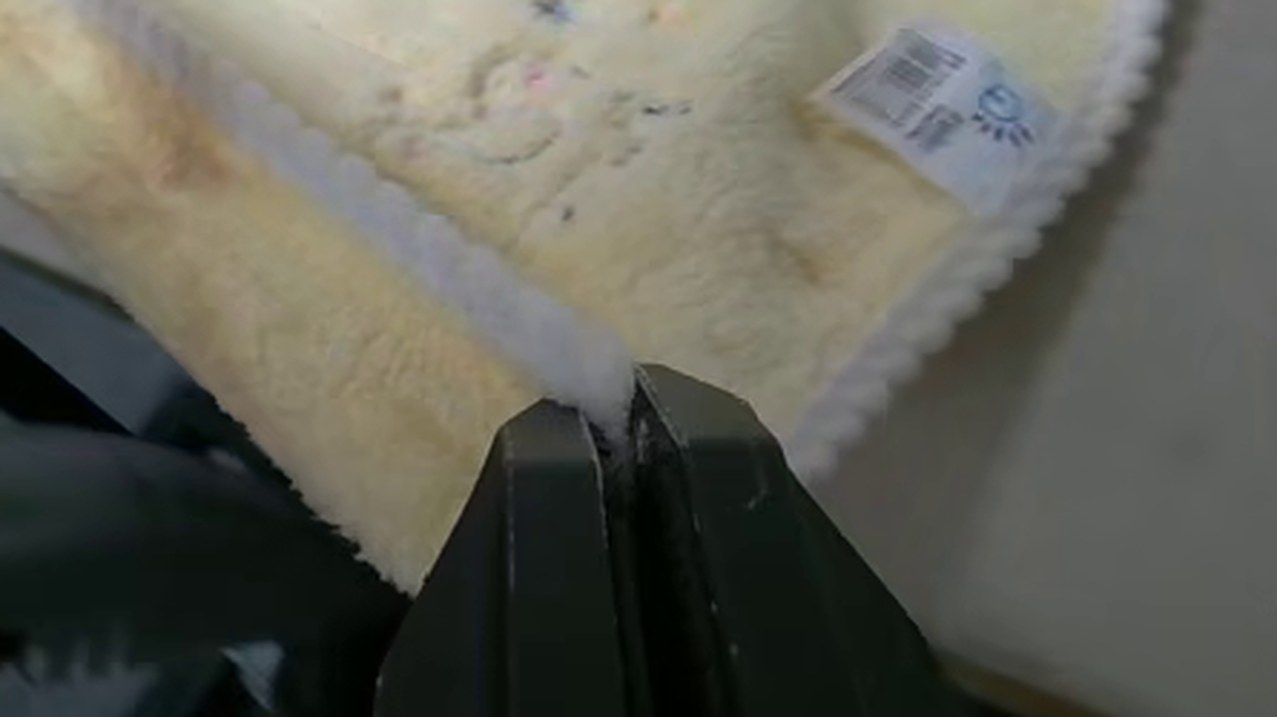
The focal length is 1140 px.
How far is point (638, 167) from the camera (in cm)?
14.3
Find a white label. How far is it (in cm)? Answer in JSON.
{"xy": [936, 104], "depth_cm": 15.1}
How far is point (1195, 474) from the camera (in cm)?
13.4
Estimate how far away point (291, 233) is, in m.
0.140
